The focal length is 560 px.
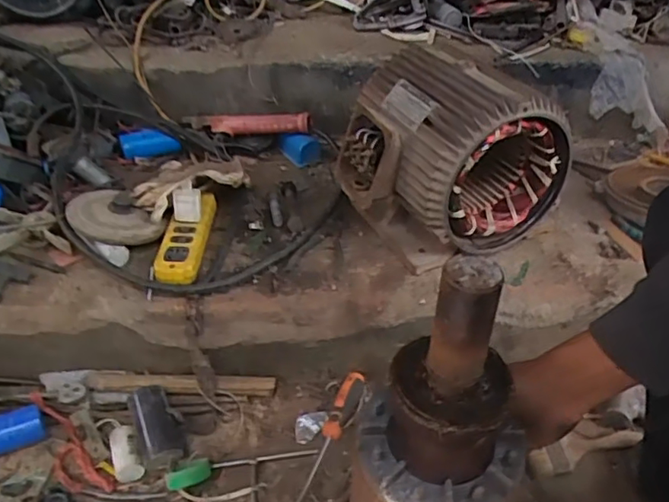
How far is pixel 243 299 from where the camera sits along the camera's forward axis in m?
0.860

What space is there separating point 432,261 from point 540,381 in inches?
15.76

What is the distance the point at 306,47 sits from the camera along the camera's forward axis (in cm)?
123.5

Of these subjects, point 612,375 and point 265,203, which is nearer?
point 612,375

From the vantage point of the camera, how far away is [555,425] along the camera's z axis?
49.6 cm

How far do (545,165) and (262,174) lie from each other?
55.0cm

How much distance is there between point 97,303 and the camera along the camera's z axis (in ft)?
2.753

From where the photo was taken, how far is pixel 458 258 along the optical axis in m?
0.342

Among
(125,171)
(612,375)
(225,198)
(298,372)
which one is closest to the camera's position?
(612,375)

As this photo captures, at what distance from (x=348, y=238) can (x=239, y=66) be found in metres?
0.514

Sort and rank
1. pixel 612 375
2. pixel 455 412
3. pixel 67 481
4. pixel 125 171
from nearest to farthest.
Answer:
pixel 455 412 → pixel 612 375 → pixel 67 481 → pixel 125 171

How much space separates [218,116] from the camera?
4.006 ft

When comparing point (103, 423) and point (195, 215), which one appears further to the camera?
point (195, 215)

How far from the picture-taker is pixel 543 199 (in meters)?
0.860

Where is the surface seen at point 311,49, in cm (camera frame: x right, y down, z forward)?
(-4.8, -43.3, 121.7)

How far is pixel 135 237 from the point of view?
893 mm

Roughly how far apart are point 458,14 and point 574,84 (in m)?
0.311

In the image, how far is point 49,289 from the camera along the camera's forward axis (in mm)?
873

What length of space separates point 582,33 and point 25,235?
1177mm

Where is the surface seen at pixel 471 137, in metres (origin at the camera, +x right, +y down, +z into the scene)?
(0.182, -0.150, 0.734)

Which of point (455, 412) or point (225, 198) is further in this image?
point (225, 198)

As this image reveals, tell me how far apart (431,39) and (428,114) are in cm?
46.6

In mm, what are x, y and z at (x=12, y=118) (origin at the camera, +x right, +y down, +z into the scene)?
(-587, -243, 1078)
